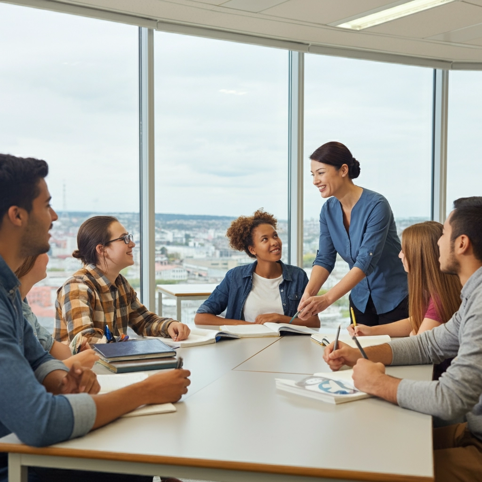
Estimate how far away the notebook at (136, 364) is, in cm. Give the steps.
Edge pixels: (96, 363), (177, 360)
True size ≈ 27.8 cm
Apparent size = √((177 - 96)² + (363 - 360)²) = 81 px
Focal length ≈ 550 px
Distance = focal length · true size / apparent size = 550 · 27.8 / 81 = 188.8 cm
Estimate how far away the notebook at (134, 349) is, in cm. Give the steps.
Edge pixels: (97, 352), (170, 346)
True size ≈ 26.3 cm
Apparent size = √((170 - 97)² + (352 - 346)²) = 73 px
Distance = focal length · true size / apparent size = 550 · 26.3 / 73 = 198.2 cm
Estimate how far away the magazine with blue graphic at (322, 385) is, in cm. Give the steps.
Edge pixels: (275, 379), (369, 396)
True size ≈ 28.6 cm
Apparent size = √((369 - 275)² + (396 - 379)²) = 96 px
Distance = focal length · true size / apparent size = 550 · 28.6 / 96 = 163.9 cm
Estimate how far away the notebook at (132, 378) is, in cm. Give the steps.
Edge pixels: (97, 375), (176, 410)
True size ≈ 25.6 cm
Apparent size = √((176 - 97)² + (410 - 375)²) = 86 px
Distance = focal length · true size / apparent size = 550 · 25.6 / 86 = 163.7 cm
